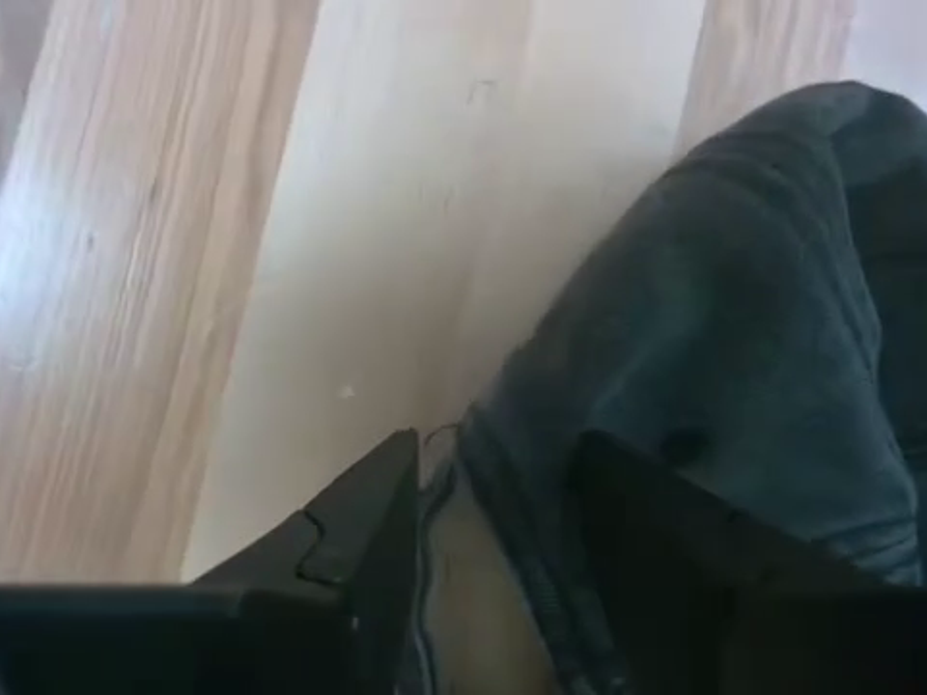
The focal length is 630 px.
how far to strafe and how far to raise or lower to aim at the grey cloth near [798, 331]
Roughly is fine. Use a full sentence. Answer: Lining the jaws up with the grey cloth requires a translation of 52 millimeters right and 22 millimeters up.
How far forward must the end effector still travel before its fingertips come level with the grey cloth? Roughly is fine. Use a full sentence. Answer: The fingertips would come level with the grey cloth after a forward move of 8 millimeters.
